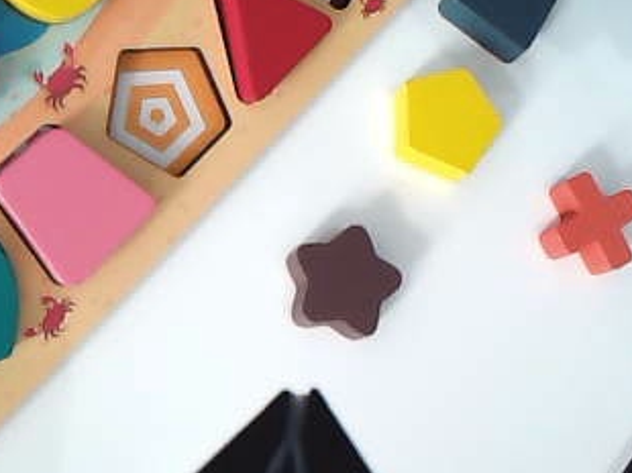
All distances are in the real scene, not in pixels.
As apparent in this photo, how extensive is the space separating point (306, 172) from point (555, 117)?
94 millimetres

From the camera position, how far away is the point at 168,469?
9.94 inches

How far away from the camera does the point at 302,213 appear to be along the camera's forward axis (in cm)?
28.0

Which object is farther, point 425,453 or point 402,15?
point 402,15

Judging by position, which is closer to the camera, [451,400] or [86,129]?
[86,129]

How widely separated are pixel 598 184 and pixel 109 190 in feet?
0.55

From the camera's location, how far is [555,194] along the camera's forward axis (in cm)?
30.6

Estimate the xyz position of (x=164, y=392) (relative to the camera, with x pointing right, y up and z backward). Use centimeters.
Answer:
(-4.2, -4.3, -25.6)

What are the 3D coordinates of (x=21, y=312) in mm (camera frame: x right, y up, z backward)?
(-75, -20, -240)

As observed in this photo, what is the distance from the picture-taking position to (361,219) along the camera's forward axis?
0.937ft

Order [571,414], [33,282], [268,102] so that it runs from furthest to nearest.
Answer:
[571,414], [268,102], [33,282]

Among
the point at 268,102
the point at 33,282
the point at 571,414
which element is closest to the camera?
the point at 33,282

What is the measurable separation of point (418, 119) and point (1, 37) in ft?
0.40

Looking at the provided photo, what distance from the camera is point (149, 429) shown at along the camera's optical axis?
253 millimetres

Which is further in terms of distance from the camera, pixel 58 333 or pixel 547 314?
pixel 547 314

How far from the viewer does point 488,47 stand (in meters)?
0.31

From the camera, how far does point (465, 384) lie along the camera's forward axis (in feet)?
0.94

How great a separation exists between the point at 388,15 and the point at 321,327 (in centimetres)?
10.2

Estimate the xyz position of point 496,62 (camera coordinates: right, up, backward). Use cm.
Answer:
(6.1, 5.9, -31.3)

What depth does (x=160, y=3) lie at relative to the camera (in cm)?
25.7

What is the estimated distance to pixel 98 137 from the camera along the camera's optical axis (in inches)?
9.83

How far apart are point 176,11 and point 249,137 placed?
4.0cm

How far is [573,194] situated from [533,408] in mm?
70
